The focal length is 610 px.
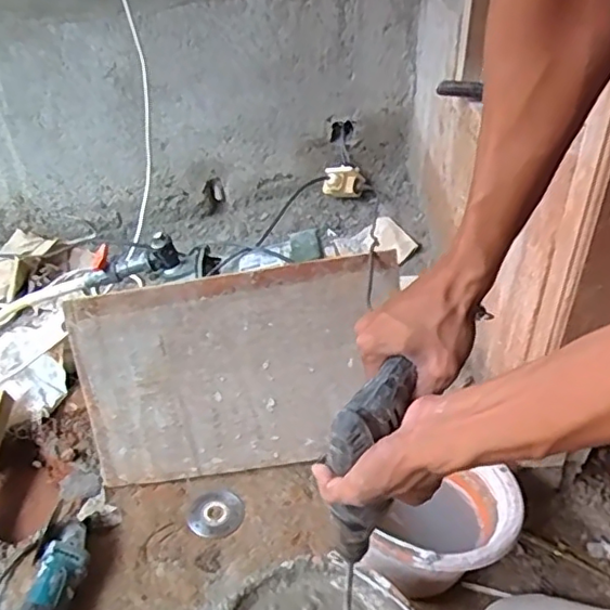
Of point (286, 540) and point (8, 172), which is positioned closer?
point (286, 540)

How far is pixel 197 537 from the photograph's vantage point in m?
0.966

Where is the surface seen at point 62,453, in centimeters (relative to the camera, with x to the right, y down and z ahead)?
(-44.5, 27.2, 107.1)

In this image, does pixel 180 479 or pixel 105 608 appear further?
pixel 180 479

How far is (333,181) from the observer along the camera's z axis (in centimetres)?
152.5

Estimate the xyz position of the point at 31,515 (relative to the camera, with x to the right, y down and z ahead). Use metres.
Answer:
(-0.479, 0.370, 1.019)

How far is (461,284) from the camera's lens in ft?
1.610

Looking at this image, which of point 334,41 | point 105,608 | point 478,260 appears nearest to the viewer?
point 478,260

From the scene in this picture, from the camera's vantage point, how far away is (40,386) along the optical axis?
1.180 m

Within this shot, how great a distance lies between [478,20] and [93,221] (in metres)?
1.020

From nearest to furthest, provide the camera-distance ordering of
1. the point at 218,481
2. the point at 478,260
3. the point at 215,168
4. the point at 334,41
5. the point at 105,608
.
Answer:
1. the point at 478,260
2. the point at 105,608
3. the point at 218,481
4. the point at 334,41
5. the point at 215,168

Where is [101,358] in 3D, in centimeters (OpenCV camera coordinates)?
(-34.0, 8.9, 98.3)

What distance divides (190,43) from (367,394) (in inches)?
43.99

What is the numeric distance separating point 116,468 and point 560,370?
85.8 centimetres

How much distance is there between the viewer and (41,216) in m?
1.559

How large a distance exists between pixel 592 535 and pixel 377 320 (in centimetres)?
67.4

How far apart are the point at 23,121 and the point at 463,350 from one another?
129.1 cm

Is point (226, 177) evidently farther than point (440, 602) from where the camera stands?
Yes

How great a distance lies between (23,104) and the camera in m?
1.371

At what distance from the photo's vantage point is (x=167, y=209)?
5.194 ft

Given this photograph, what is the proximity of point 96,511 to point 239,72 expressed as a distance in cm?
100.3

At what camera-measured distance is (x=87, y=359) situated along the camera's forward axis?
3.222ft

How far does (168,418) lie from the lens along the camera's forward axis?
1.013m
